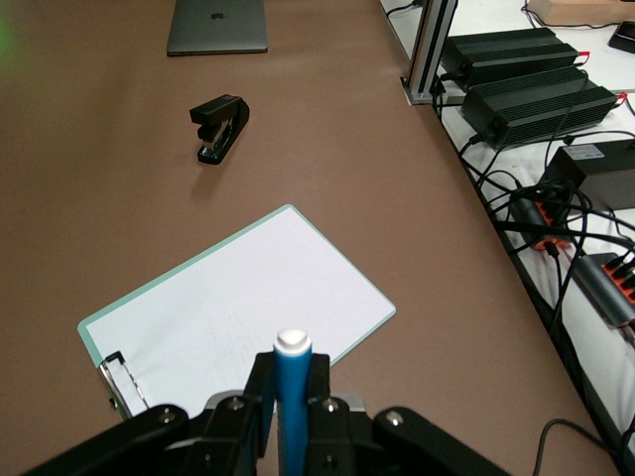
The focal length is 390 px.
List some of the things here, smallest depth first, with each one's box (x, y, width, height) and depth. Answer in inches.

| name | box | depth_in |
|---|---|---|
| clipboard with white paper | [78, 205, 318, 212] | 17.3 |
| dark gray box | [541, 139, 94, 70] | 20.9 |
| black stapler | [190, 94, 59, 71] | 23.3 |
| gray laptop | [167, 0, 101, 57] | 34.0 |

